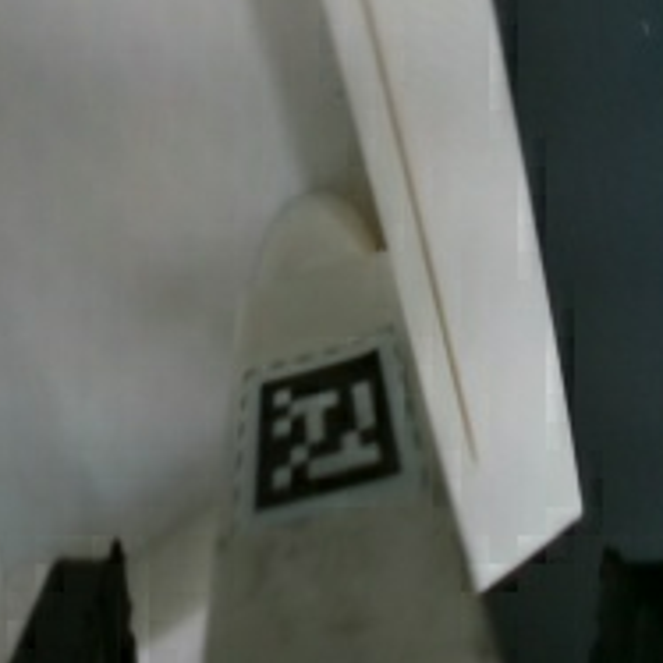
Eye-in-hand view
how far away is the spot at (320,444) from the camera in this shot
(Unit: millimeters) Answer in a sentence.
=> Along the camera's viewing axis, the spot at (320,444) is 81 millimetres out.
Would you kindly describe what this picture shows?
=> A blurry close-up shows a pale, round-ended object with a black-and-white square marker on it, next to a slanted white bar with a thin groove, with a pale surface on the left, a dark area on the right and dark gripper tips at the lower corners.
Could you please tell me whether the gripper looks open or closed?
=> It looks open.
Say the depth of pixel (515,491). (Unit: millimeters) Answer in a sentence.
=> The distance between the camera and pixel (515,491) comes out to 133 millimetres.
Between pixel (381,122) and pixel (147,327), which is at greater depth? Answer in a sentence.
=> Of pixel (381,122) and pixel (147,327), the one farther from the camera is pixel (147,327).
